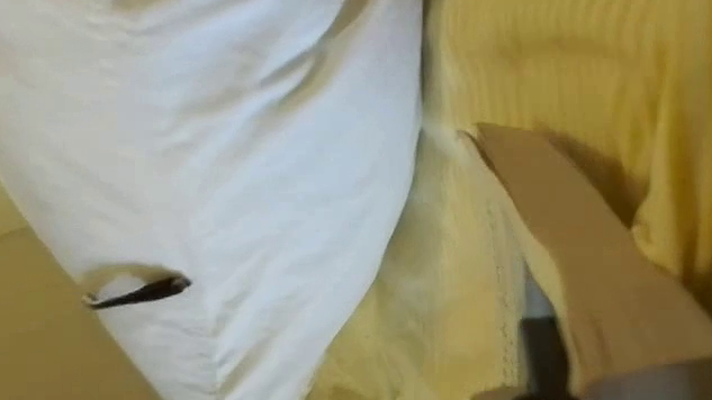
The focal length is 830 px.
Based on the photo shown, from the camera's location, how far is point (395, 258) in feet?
1.732

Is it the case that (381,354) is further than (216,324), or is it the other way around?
(381,354)

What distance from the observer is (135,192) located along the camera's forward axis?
0.395m

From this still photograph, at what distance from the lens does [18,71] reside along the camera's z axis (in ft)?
1.218

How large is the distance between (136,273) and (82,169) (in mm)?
71

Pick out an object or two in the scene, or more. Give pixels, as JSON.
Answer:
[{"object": "book", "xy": [605, 271]}]

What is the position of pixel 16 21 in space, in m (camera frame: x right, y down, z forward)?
(-0.131, -0.069, 0.352)

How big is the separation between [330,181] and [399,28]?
0.078 meters

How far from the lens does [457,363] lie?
1.585 ft

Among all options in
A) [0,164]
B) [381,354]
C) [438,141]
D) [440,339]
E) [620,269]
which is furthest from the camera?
[381,354]

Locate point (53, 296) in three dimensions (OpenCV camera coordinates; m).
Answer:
(-0.489, 0.161, 1.420)

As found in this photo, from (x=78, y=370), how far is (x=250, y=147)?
119.5 centimetres

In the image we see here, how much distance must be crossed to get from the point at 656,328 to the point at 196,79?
24.0cm

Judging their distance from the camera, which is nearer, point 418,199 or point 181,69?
point 181,69

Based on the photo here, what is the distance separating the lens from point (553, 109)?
10.46 inches

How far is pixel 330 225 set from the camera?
41.4 cm

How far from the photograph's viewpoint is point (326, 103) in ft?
1.168

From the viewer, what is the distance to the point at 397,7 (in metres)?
0.350
